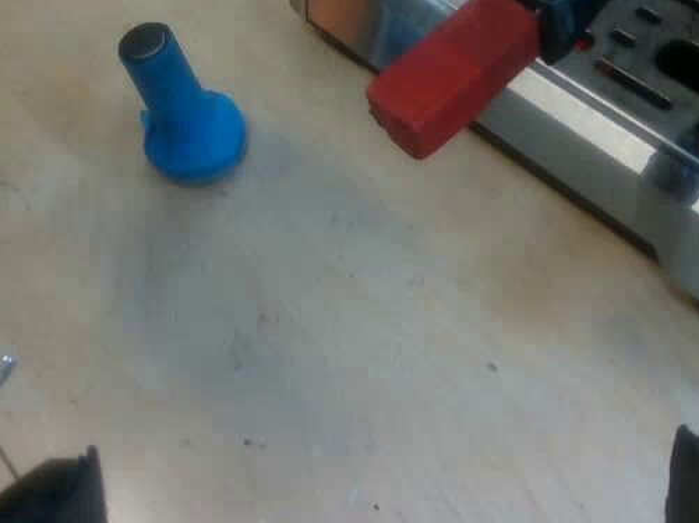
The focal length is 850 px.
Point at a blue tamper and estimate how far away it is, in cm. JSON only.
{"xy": [179, 106], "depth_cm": 39.0}
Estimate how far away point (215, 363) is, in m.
0.375
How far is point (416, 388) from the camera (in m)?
0.355
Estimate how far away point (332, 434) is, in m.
0.351
